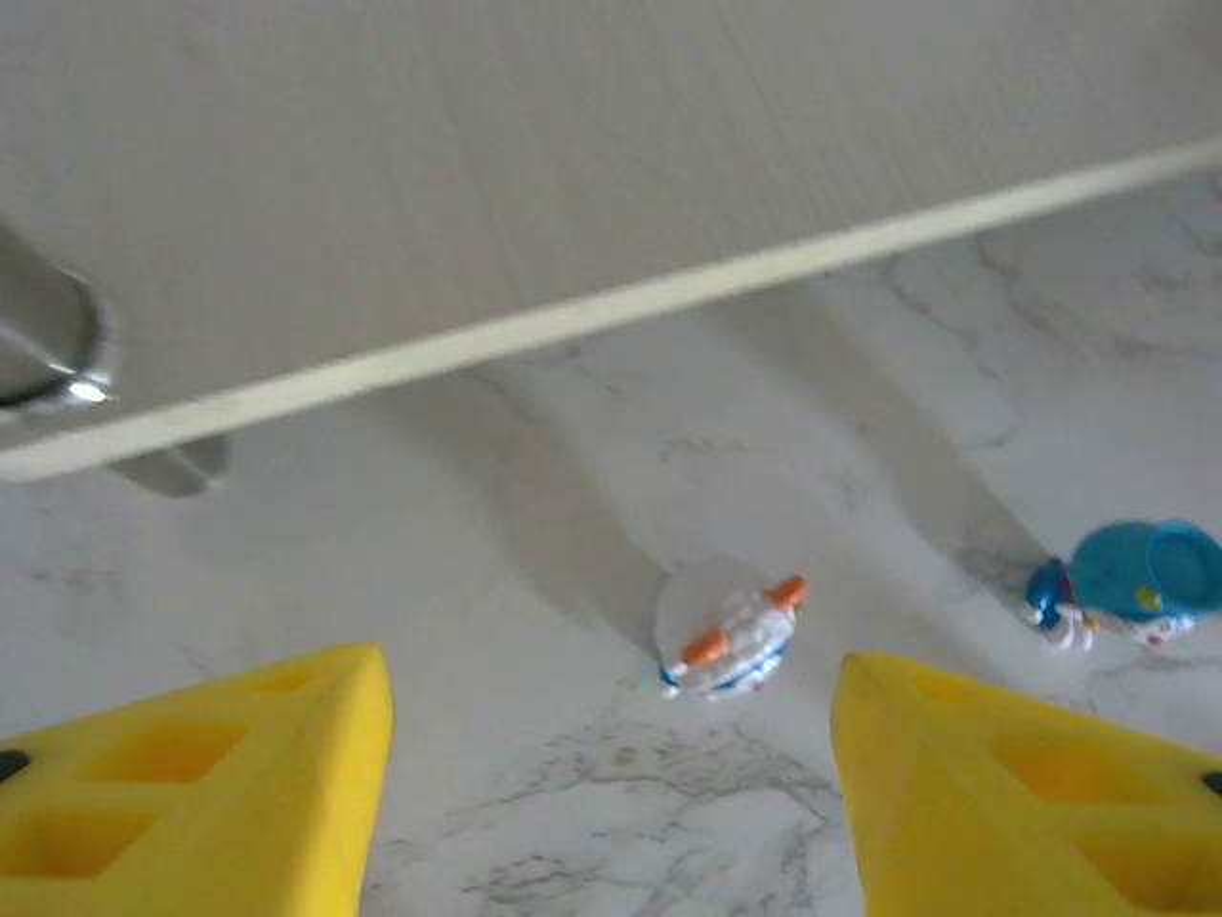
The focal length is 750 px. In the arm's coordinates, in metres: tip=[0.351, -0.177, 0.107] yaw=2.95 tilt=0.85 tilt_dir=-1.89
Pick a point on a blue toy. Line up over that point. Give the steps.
Blue toy: at (1138, 572)
Where the gripper would land: (558, 697)
Offset right in the image ~ 0.128 m
Offset up in the image ~ 0.028 m
Image right, in the arm's axes = (cos(yaw), sin(yaw)) = (cos(2.95), sin(2.95)) = (-0.982, 0.190)
Image up, in the arm's axes = (-sin(yaw), cos(yaw)) = (-0.190, -0.982)
Move = offset right * image right + offset up * image up = 0.128 * (-0.982, 0.190) + 0.028 * (-0.190, -0.982) = (-0.131, -0.003) m
Goal = tip + move = (0.351, -0.177) + (-0.131, -0.003) = (0.220, -0.180) m
Length of the move = sqrt((-0.131)**2 + (-0.003)**2) = 0.131 m
Lined up before moving (within 0.02 m)? 0.131 >= 0.02, so no
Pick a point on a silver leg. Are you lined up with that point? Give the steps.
Silver leg: at (48, 344)
Where the gripper would land: (558, 697)
Offset right in the image ~ -0.093 m
Offset up in the image ~ 0.052 m
Image right, in the arm's axes = (cos(yaw), sin(yaw)) = (cos(2.95), sin(2.95)) = (-0.982, 0.190)
Image up, in the arm's axes = (-sin(yaw), cos(yaw)) = (-0.190, -0.982)
Move = offset right * image right + offset up * image up = -0.093 * (-0.982, 0.190) + 0.052 * (-0.190, -0.982) = (0.081, -0.069) m
Goal = tip + move = (0.351, -0.177) + (0.081, -0.069) = (0.432, -0.246) m
Length of the move = sqrt(0.081**2 + (-0.069)**2) = 0.106 m
Lined up (within 0.02 m)? 0.106 >= 0.02, so no
